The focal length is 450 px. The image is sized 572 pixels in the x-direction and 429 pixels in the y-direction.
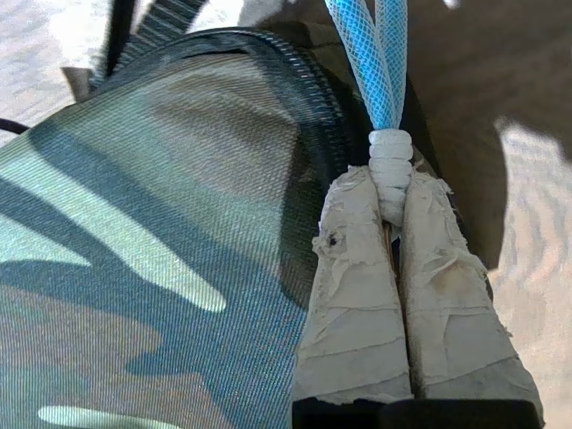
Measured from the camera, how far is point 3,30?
344mm

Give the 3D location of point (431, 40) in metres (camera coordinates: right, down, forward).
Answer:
(0.084, -0.101, 0.253)

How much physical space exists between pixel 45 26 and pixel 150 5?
3.38 inches

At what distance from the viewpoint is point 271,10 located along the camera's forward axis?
10.72 inches

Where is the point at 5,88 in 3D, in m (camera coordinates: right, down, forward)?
(-0.209, -0.095, 0.371)

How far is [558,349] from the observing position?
1.073 feet

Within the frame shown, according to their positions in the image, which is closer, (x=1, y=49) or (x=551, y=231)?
(x=551, y=231)

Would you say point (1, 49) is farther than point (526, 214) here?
Yes

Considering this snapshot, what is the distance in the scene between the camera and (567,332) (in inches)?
12.47

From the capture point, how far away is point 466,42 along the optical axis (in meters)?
0.247

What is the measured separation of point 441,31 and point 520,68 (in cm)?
5.0

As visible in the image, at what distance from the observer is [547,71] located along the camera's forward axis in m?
0.239

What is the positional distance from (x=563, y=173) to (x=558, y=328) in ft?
0.425

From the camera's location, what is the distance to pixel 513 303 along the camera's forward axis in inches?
12.60

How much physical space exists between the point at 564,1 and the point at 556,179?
0.105 meters

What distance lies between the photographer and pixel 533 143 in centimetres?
26.1

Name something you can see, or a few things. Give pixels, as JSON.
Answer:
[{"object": "black zipper", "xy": [317, 117]}]
